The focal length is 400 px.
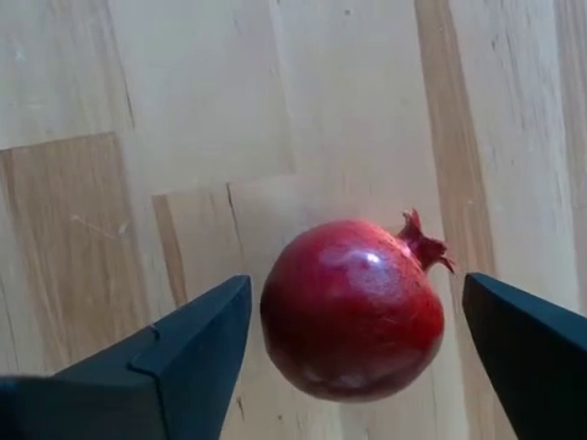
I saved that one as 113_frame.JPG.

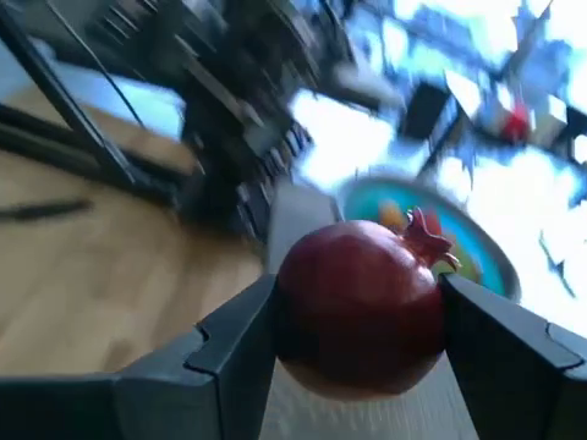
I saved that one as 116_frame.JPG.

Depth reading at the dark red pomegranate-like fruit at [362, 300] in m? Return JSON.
{"estimate_m": 0.084}

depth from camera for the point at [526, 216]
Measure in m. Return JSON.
{"estimate_m": 3.317}

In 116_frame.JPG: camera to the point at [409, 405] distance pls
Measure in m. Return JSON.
{"estimate_m": 0.309}

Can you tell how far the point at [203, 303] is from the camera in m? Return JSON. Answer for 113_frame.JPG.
{"estimate_m": 0.085}

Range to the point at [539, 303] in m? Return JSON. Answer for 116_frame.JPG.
{"estimate_m": 2.339}

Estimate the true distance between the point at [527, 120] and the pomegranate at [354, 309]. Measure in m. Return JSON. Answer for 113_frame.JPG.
{"estimate_m": 0.086}

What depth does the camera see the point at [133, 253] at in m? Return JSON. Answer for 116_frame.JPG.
{"estimate_m": 0.506}

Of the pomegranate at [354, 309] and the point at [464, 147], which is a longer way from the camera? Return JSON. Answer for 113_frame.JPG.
{"estimate": "point at [464, 147]"}

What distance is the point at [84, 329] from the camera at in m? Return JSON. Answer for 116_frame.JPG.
{"estimate_m": 0.413}

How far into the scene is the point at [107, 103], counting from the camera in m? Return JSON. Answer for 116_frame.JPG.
{"estimate_m": 0.732}

